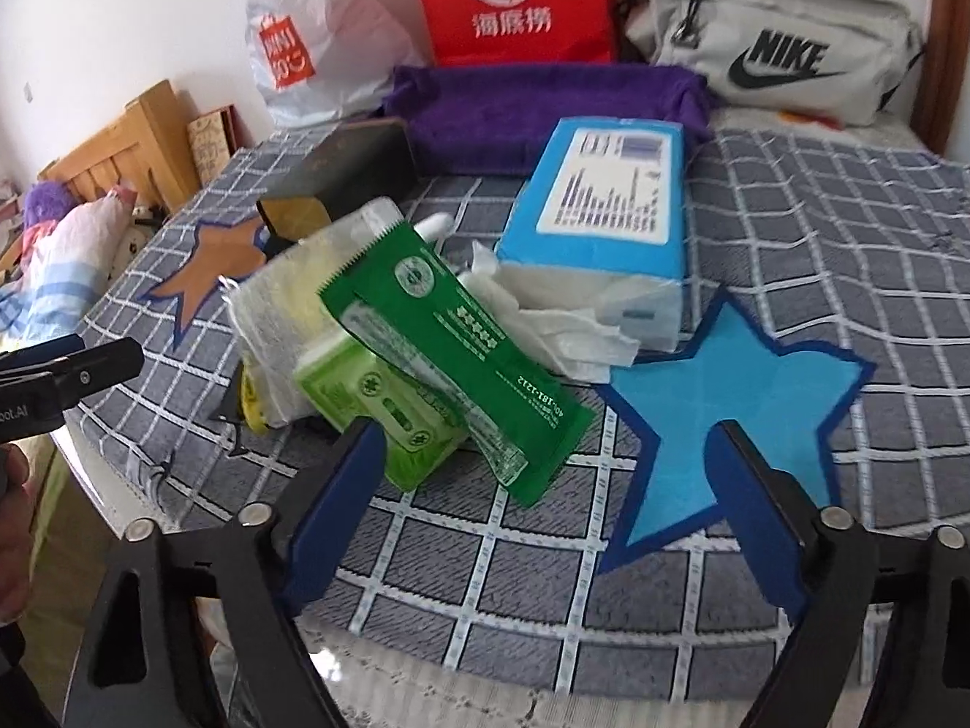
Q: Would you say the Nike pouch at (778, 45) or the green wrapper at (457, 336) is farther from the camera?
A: The Nike pouch.
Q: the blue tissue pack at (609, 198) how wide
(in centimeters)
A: 8.8 cm.
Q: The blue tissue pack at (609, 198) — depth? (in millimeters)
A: 229 mm.
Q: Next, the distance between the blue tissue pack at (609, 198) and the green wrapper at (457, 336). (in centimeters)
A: 10.9 cm.
